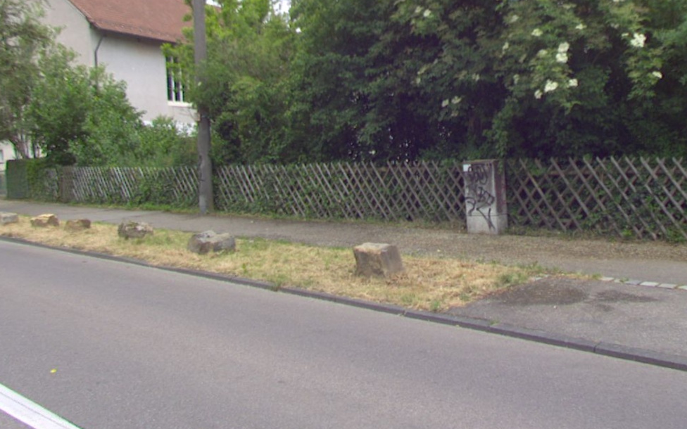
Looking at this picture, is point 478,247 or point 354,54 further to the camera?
point 354,54

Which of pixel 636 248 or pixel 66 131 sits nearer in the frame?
pixel 636 248

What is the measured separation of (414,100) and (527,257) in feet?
15.9

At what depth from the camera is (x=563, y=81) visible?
10.5 meters

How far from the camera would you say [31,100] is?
27.2 metres

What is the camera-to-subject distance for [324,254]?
10005 millimetres

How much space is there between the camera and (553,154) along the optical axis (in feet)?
36.1

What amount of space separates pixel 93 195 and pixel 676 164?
18038 millimetres

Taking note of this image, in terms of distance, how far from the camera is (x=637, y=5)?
334 inches

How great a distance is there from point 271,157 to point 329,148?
1795mm

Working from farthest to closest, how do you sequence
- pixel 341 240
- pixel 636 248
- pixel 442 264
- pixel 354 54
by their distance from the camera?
pixel 354 54, pixel 341 240, pixel 636 248, pixel 442 264

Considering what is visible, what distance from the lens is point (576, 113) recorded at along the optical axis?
32.9 feet

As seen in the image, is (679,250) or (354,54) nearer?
(679,250)

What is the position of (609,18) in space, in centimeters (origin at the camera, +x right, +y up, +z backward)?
(361, 257, -908)

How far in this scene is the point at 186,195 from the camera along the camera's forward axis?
18.7 metres

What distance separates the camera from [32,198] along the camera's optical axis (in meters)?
26.5

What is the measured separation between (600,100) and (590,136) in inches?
23.9

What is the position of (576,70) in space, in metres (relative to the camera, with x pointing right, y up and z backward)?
(3.57, 2.14, -10.42)

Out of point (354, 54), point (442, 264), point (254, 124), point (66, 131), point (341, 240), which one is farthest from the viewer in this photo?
point (66, 131)

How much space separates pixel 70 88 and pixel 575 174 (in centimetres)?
1970

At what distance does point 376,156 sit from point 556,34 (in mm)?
6118

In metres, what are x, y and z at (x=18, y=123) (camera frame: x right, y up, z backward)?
(-12.91, 3.60, -29.04)

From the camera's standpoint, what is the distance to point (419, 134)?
13.7 metres
